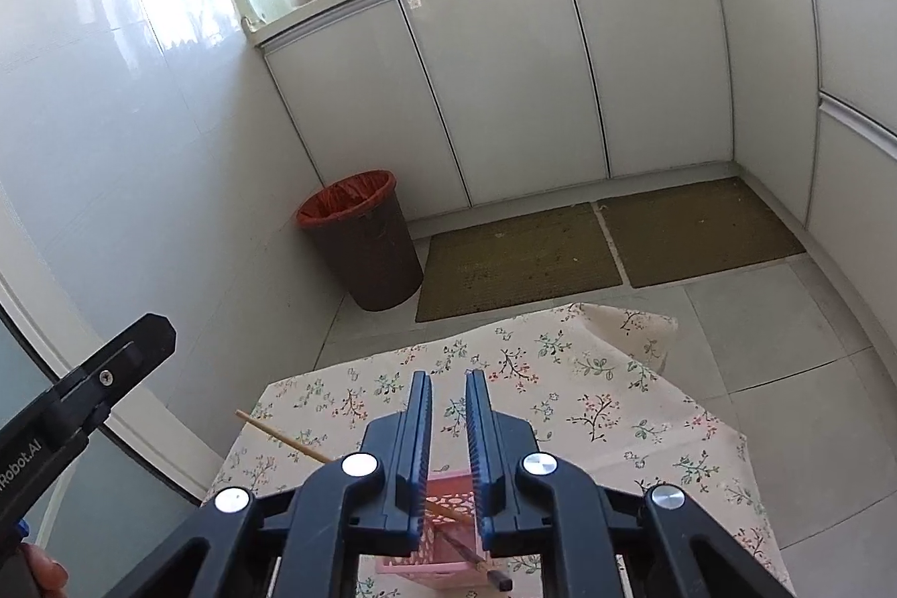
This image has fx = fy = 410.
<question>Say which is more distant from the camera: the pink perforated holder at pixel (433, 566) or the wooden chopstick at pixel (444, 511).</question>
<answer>wooden chopstick</answer>
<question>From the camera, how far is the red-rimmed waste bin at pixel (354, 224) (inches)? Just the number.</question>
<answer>35.4</answer>
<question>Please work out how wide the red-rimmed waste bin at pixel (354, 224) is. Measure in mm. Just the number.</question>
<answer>219</answer>
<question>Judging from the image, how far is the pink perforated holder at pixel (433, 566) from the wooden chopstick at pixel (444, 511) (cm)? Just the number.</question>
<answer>6.6</answer>
